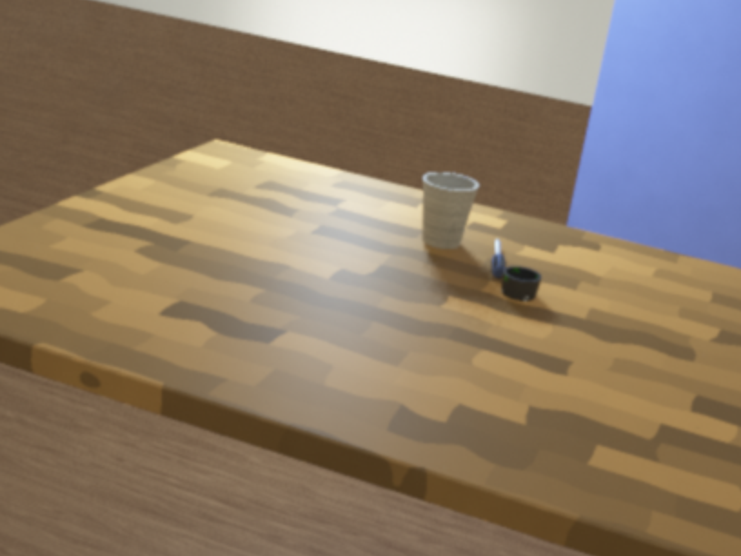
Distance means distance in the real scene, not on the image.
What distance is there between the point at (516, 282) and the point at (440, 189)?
16.1 centimetres
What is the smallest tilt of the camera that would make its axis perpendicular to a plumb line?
23 deg
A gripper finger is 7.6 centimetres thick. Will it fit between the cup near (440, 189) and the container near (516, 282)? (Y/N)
Y
